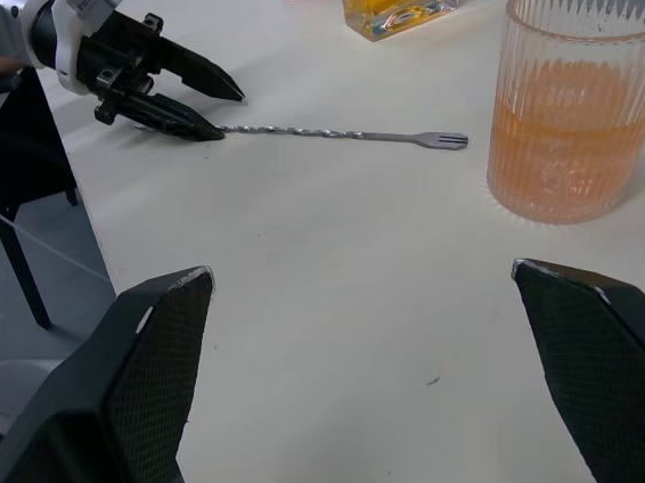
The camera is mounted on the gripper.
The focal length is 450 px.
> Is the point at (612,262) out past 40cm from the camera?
no
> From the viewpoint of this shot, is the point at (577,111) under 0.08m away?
no
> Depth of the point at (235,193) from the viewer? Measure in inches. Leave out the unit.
10.8
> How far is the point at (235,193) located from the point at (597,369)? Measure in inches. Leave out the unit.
9.1
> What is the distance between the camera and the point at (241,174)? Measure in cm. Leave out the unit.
28.6
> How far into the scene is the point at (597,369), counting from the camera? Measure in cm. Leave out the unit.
7.4
